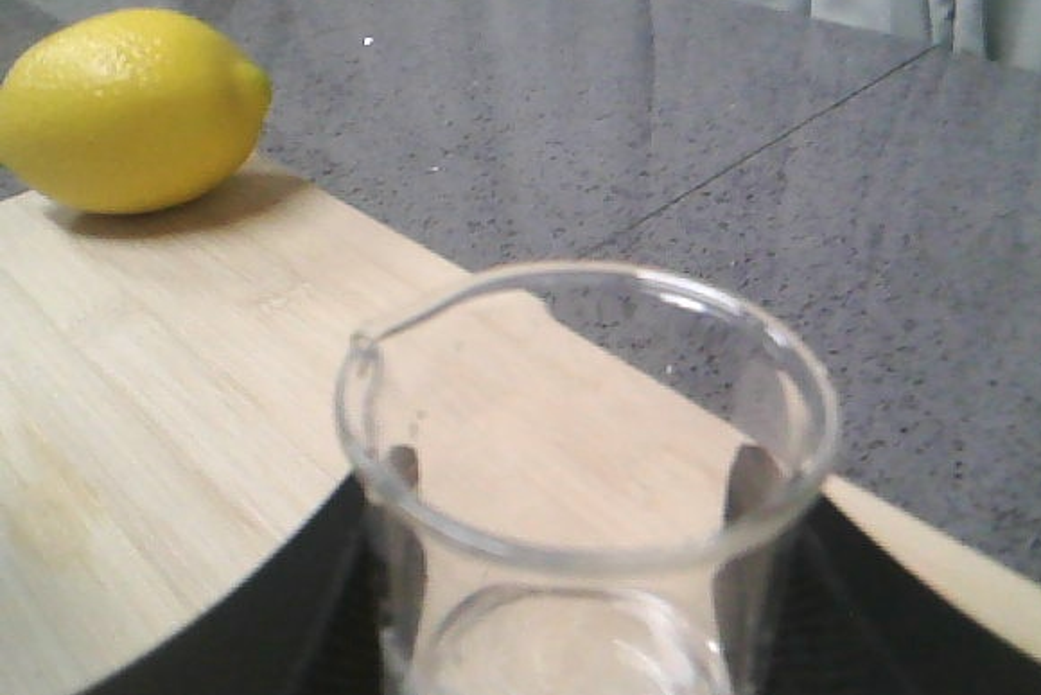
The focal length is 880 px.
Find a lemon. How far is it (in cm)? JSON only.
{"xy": [133, 106], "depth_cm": 26.6}
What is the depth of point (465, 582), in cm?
8.2
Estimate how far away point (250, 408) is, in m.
0.22
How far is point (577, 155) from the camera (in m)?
0.38
